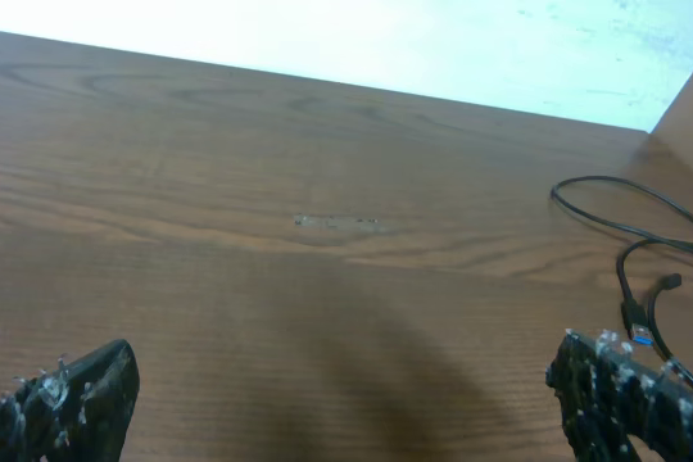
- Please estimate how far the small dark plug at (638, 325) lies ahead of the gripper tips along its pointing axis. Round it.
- 20 cm
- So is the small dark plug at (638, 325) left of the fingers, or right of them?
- right
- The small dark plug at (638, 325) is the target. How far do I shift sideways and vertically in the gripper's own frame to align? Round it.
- right: 24 cm, down: 14 cm
